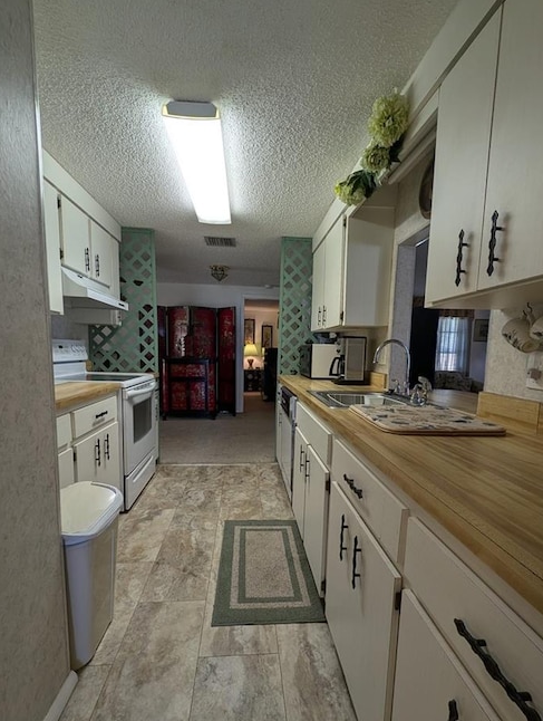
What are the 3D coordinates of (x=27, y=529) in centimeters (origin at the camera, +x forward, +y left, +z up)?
(90, 67, -47)

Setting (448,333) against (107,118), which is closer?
(107,118)

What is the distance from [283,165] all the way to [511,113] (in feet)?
5.01

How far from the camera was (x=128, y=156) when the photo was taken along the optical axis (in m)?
2.20

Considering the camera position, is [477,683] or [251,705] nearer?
[477,683]

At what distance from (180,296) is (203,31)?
203 inches

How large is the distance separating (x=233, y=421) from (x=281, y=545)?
142 inches

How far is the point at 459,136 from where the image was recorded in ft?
3.74

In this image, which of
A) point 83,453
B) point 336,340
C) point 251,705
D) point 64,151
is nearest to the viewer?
point 251,705

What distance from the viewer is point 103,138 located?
2021 millimetres

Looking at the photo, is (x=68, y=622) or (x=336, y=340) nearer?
(x=68, y=622)

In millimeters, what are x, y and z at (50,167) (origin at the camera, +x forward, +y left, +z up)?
(2217, 1332, 1139)

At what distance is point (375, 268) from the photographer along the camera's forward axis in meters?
2.36

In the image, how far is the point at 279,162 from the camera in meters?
2.20

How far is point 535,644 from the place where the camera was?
389 mm

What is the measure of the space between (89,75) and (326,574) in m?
2.34

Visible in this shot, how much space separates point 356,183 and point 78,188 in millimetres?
1970

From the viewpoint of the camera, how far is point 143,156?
2.20 meters

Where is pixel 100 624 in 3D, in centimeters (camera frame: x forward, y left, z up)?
(126, 67, -104)

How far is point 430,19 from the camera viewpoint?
1.28m

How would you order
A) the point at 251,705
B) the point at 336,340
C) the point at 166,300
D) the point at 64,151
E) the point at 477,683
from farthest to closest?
the point at 166,300
the point at 336,340
the point at 64,151
the point at 251,705
the point at 477,683

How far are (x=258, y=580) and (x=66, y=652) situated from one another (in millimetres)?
869

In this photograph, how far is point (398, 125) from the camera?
4.99ft
